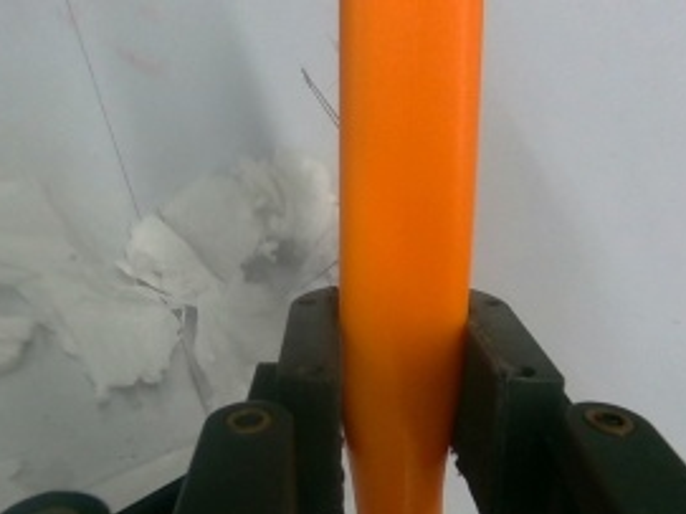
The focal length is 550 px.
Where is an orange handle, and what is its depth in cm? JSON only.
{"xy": [411, 41], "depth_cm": 8.0}
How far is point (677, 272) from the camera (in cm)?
24.7
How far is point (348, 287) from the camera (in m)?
0.090
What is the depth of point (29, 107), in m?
0.216
